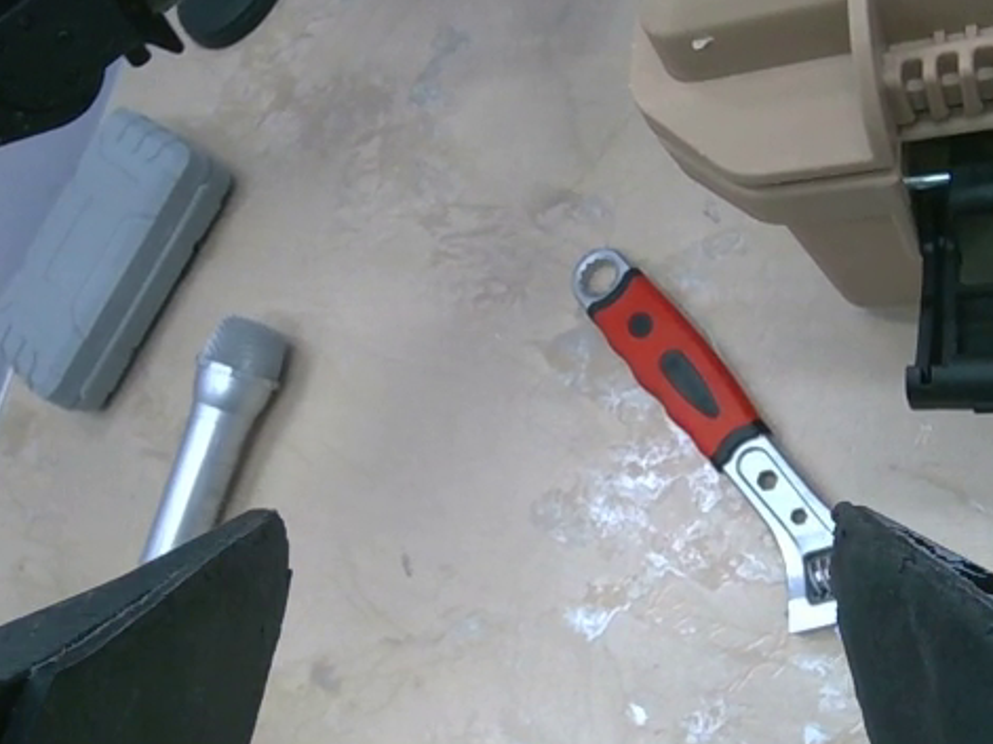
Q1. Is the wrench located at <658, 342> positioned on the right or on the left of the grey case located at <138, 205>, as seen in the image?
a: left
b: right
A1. b

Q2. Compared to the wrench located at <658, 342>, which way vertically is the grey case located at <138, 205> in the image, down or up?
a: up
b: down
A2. a

